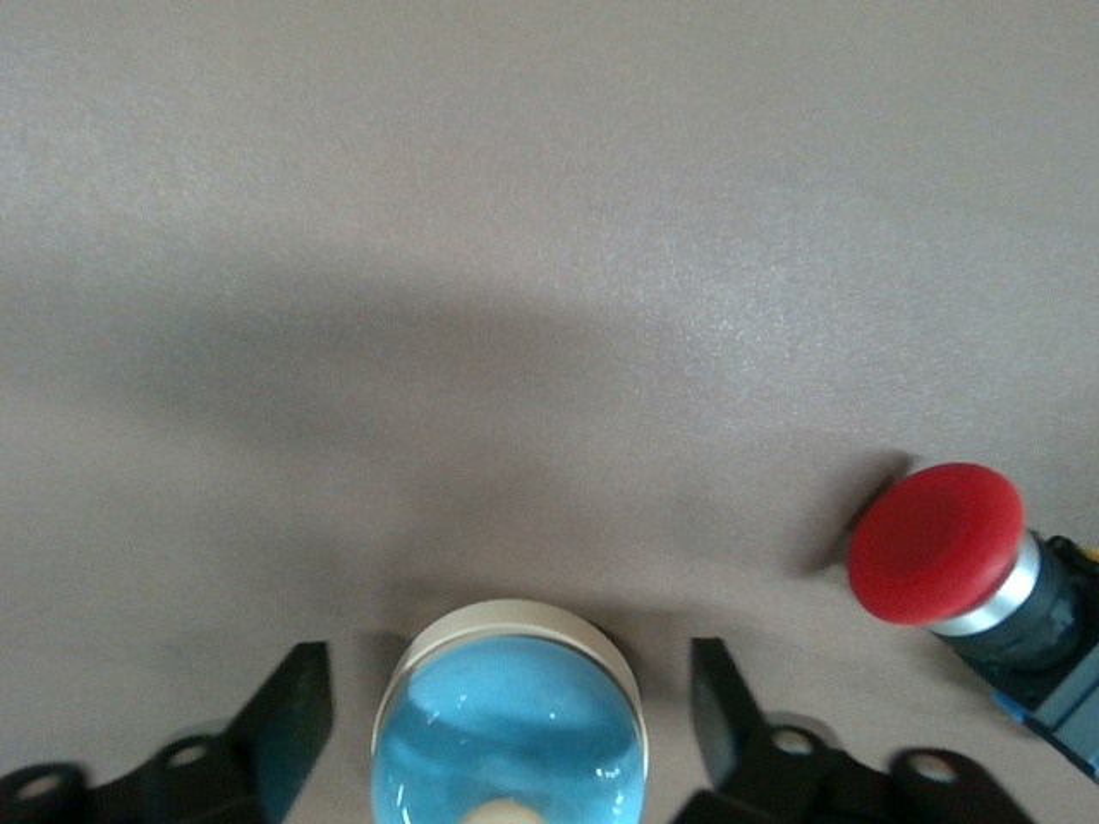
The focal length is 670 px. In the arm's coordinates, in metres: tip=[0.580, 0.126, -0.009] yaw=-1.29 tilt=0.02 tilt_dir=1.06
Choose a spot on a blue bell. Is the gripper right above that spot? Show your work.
Blue bell: pixel (510, 716)
Going straight down, the gripper lands at: (509, 656)
Gap right in the image ≈ 0.004 m
Gap up in the image ≈ 0.005 m (measured in the arm's xy plane; from this camera angle, the point appears below the landing spot)
Image right, in the arm's axes = (cos(yaw), sin(yaw)) = (cos(-1.29), sin(-1.29)) = (0.277, -0.961)
Image up, in the arm's axes = (-sin(yaw), cos(yaw)) = (0.961, 0.277)
Move = gap right × image right + gap up × image up = 0.004 × (0.277, -0.961) + 0.005 × (0.961, 0.277) = (0.006, -0.002) m
Target = tip + move = (0.580, 0.126) + (0.006, -0.002) = (0.586, 0.124) m
Distance to move = √(0.006² + (-0.002)²) = 0.006 m
Lined up (within 0.02 m)? 0.006 < 0.02, so yes
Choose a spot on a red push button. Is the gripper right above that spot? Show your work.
Red push button: pixel (964, 558)
Going straight down, the gripper lands at: (509, 656)
Gap right in the image ≈ 0.091 m
Gap up in the image ≈ 0.034 m
Image right, in the arm's axes = (cos(yaw), sin(yaw)) = (cos(-1.29), sin(-1.29)) = (0.277, -0.961)
Image up, in the arm's axes = (-sin(yaw), cos(yaw)) = (0.961, 0.277)
Move = gap right × image right + gap up × image up = 0.091 × (0.277, -0.961) + 0.034 × (0.961, 0.277) = (0.058, -0.078) m
Target = tip + move = (0.580, 0.126) + (0.058, -0.078) = (0.638, 0.048) m
Distance to move = √(0.058² + (-0.078)²) = 0.097 m
Lined up (within 0.02 m)? 0.097 ≥ 0.02, so no
